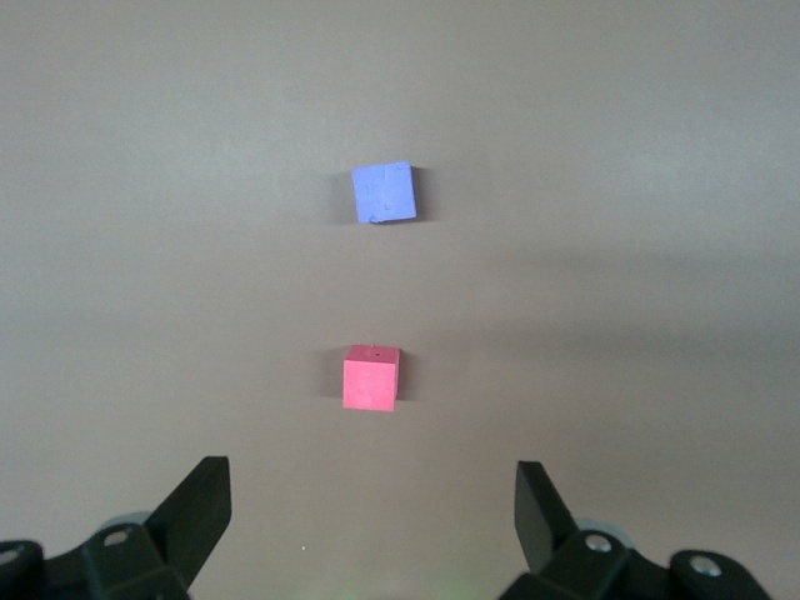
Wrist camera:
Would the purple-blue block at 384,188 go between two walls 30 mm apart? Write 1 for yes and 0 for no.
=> 0
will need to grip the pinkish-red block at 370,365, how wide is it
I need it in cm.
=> Something like 6.1 cm.
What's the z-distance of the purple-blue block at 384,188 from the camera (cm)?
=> Around 51.2 cm.
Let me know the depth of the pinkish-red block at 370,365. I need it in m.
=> The depth is 0.554 m.
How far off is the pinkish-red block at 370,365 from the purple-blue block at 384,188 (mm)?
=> roughly 198 mm
